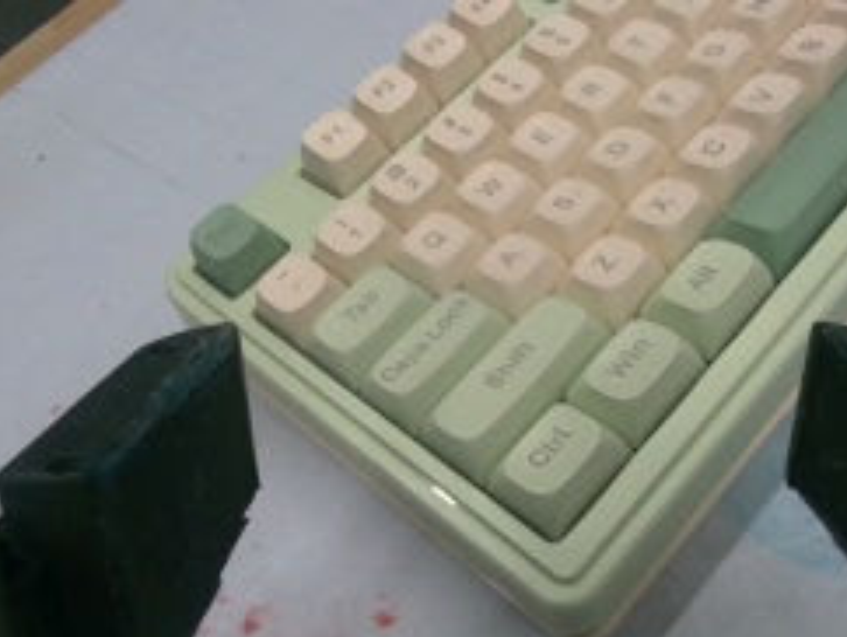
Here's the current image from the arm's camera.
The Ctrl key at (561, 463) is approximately 0.02 m in width.
